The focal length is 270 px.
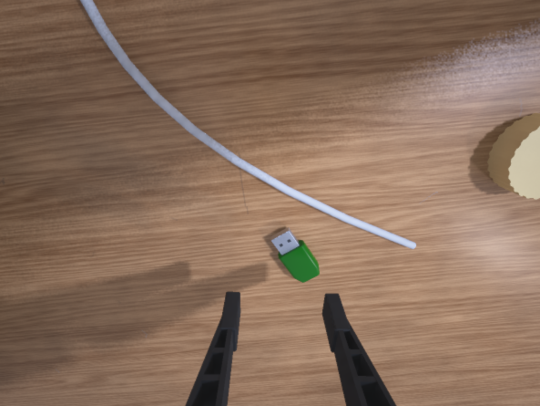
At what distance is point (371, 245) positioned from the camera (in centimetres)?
16.4

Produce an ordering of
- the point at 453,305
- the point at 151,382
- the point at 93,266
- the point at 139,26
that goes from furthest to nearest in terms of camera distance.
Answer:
the point at 151,382 → the point at 453,305 → the point at 93,266 → the point at 139,26

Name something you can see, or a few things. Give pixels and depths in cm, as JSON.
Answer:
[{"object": "cap", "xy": [528, 157], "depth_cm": 12.9}, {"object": "plug", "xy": [295, 255], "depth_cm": 15.6}]

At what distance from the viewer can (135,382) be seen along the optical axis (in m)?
0.21

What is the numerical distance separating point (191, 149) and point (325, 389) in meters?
0.21

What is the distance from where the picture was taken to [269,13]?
11.3 cm

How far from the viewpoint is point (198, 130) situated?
0.13m

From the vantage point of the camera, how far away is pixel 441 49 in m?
0.12

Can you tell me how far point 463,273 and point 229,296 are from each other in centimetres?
15.2

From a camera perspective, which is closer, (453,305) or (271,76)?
(271,76)

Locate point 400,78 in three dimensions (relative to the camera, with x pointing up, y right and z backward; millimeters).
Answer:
(58, 61, -125)

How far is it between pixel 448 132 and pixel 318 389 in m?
0.21

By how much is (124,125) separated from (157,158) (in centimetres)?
2.1

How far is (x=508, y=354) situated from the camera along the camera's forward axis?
0.21 m

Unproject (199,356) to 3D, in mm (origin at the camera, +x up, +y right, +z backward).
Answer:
(-113, -52, -201)

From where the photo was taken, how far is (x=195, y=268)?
16.8 centimetres

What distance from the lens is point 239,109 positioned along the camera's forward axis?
12.9 centimetres

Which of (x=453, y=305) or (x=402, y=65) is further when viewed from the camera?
(x=453, y=305)
